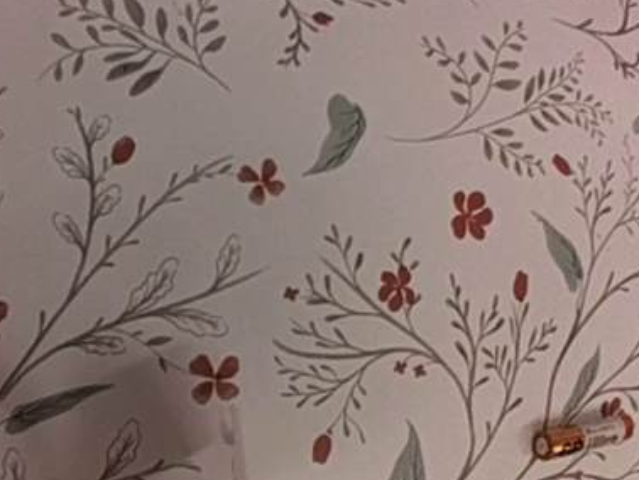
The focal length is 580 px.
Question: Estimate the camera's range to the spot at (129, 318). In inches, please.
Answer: Roughly 5.5 in

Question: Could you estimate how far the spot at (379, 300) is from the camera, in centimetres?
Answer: Roughly 16.4 cm

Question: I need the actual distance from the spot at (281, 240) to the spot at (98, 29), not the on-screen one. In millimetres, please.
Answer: Roughly 79 mm

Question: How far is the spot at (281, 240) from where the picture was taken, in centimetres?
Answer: Roughly 15.7 cm

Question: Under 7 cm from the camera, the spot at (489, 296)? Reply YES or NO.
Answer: NO

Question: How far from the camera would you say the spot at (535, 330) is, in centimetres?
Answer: Roughly 18.2 cm

